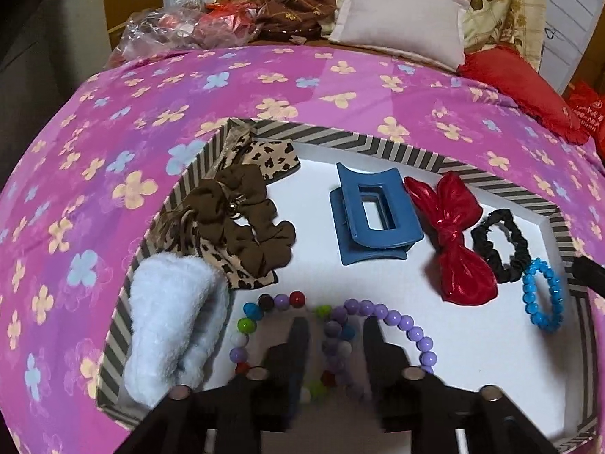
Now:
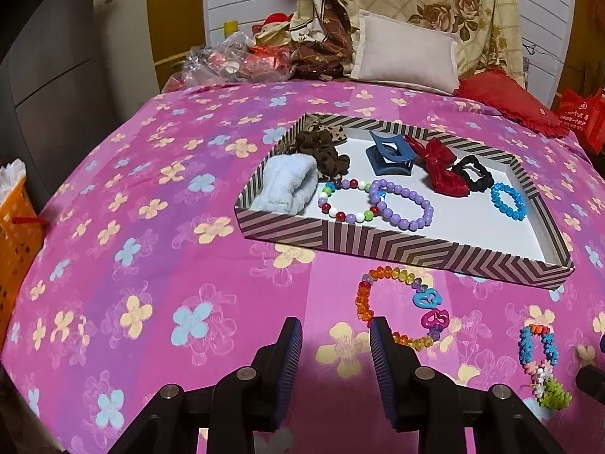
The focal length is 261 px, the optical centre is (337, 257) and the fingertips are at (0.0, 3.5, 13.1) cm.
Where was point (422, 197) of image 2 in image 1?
[421, 330]
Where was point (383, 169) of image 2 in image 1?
[357, 255]
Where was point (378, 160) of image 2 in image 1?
[349, 236]
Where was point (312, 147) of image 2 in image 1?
[220, 220]
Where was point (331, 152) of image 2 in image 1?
[256, 222]
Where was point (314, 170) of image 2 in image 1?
[220, 287]
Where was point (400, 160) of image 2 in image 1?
[389, 242]
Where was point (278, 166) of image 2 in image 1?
[146, 299]
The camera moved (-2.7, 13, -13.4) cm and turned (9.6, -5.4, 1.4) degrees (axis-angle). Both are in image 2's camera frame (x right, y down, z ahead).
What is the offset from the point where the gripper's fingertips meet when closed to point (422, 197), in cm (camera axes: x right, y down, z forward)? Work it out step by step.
In image 1: (421, 330)
Lens distortion: small
With the camera's turn undone = (421, 330) rotated by (-9.6, 5.4, -1.4) degrees = (458, 381)
Parallax in y = 381 − 197 = 184 px
Pixels from centre = 381 − 257 = 124 px
Depth = (focal length × move down − pixels from centre × move ahead) / parallax = (261 × 13 − 124 × (-13.4)) / 184 = (3393 − (-1661.6)) / 184 = 5054.6 / 184 = 27.5 cm
Right of the camera ≈ 9.5 cm
Down from the camera ≈ -6.7 cm
Offset = (right, down, depth) − fingertips = (9.5, -6.7, 27.5) − (0.0, 3.5, 13.1) = (9.5, -10.2, 14.4) cm
Between the fingers? no
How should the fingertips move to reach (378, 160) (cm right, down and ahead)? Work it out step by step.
In image 1: (349, 236)
Lens distortion: small
With the camera's turn undone = (349, 236) rotated by (-9.6, 5.4, -1.4) degrees = (374, 279)
Parallax in y = 279 − 160 = 119 px
Pixels from centre = 279 − 257 = 22 px
Depth = (focal length × move down − pixels from centre × move ahead) / parallax = (261 × 13 − 22 × (-13.4)) / 119 = (3393 − (-294.8)) / 119 = 3687.8 / 119 = 31.0 cm
Right of the camera ≈ 5.2 cm
Down from the camera ≈ -12.2 cm
Offset = (right, down, depth) − fingertips = (5.2, -12.2, 31.0) − (0.0, 3.5, 13.1) = (5.2, -15.7, 17.9) cm
Between the fingers? no
